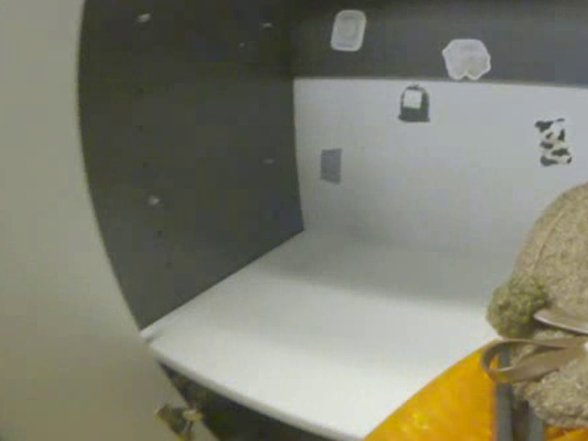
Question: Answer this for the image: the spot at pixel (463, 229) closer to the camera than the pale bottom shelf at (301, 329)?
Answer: nope

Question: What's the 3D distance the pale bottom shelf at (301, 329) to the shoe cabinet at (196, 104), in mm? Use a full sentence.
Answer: Taking depth into account, the pale bottom shelf at (301, 329) and the shoe cabinet at (196, 104) are 233 mm apart.

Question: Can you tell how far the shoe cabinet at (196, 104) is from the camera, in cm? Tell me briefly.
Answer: The depth of the shoe cabinet at (196, 104) is 37.5 cm.

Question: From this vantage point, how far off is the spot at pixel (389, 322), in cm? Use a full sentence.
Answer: From where the picture was taken, the spot at pixel (389, 322) is about 34.0 cm away.

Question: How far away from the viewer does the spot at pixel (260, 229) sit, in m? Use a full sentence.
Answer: In camera coordinates, the spot at pixel (260, 229) has a depth of 0.483 m.

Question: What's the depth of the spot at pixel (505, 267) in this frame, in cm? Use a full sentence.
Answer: The range from the camera to the spot at pixel (505, 267) is 39.5 cm.

